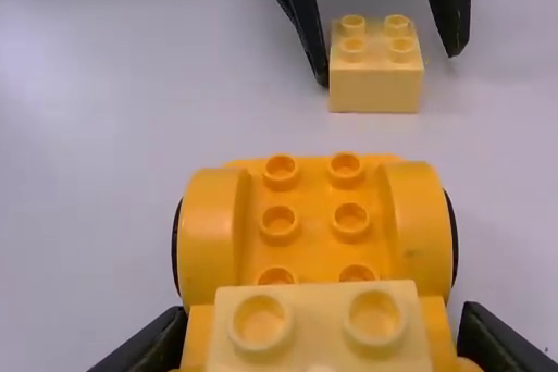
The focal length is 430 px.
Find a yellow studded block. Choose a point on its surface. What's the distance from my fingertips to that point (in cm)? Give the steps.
Where the fingertips would meet: at (326, 330), depth: about 9.5 cm
Yellow studded block: at (376, 64), depth: about 14.5 cm
Forward = object depth - fingertip depth = 14.5 - 9.5 = 5.0 cm
Right of the fingertips: about 1.8 cm
Down from the fingertips: about -7.2 cm
Total distance = sqrt(forward^2 + right^2 + down^2) = sqrt(5.0^2 + 1.8^2 + (-7.2)^2) = 8.9 cm
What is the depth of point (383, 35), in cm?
15.5
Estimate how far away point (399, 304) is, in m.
0.06
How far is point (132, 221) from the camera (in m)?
0.13
